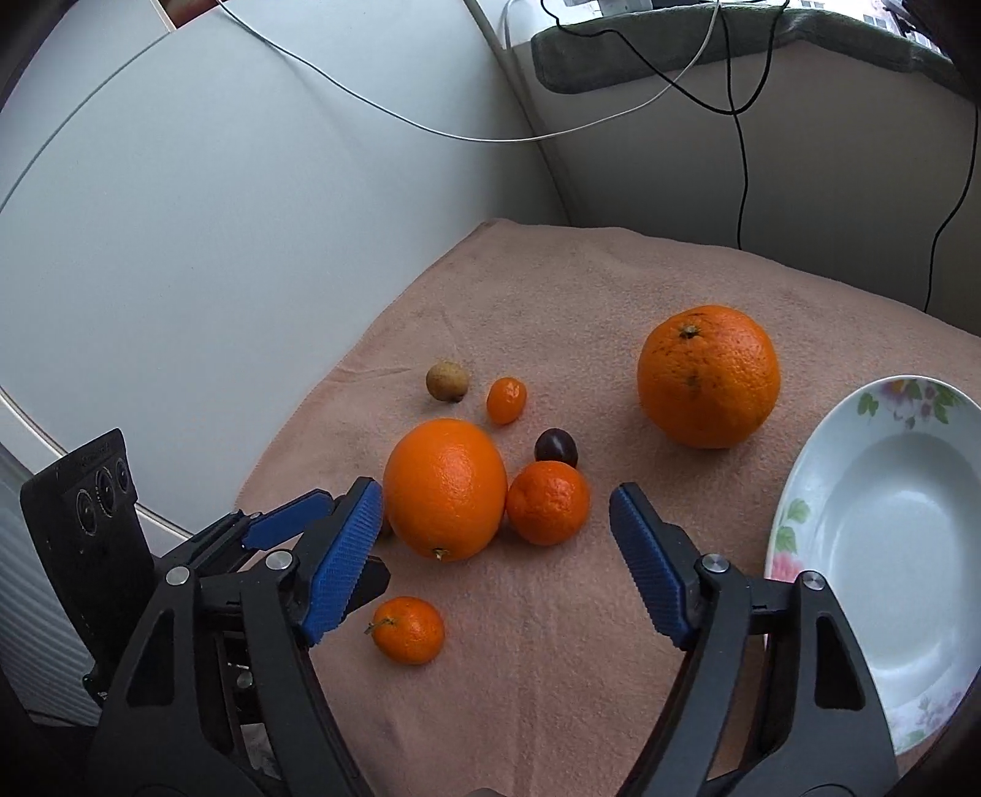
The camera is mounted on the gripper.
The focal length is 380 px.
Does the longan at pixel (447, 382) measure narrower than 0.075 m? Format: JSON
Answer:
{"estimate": true}
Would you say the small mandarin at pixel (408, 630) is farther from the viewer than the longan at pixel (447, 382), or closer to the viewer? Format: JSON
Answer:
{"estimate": "closer"}
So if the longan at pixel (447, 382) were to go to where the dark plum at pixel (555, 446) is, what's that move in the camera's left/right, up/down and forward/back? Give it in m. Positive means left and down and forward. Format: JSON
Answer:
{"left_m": -0.06, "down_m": 0.03, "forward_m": -0.06}
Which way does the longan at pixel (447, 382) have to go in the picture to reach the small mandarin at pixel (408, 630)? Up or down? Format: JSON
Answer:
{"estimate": "down"}
